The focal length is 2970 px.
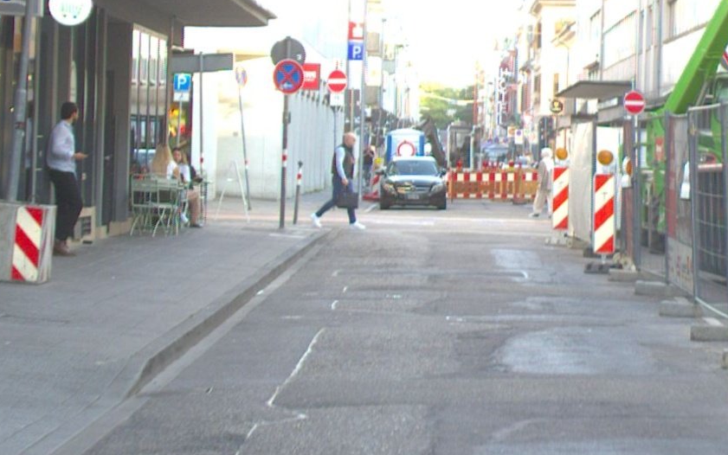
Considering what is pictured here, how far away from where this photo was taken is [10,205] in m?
28.9

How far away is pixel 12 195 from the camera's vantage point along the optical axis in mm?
28923

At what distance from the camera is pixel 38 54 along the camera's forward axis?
31.8 meters

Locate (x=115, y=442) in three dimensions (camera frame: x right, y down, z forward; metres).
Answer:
(-1.31, 1.13, 15.77)

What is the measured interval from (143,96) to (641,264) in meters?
10.8

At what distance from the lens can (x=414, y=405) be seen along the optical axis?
58.8 feet

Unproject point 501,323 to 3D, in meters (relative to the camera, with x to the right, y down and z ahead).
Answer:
(1.18, 0.81, 25.41)

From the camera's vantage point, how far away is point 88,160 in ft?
115

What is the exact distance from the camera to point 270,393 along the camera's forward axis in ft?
61.7

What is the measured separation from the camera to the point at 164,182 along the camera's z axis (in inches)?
1702

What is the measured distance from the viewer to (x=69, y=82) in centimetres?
3457

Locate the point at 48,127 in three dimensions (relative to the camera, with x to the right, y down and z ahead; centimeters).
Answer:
(-309, -97, 2924)

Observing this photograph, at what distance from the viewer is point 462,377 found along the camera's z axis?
19658 mm
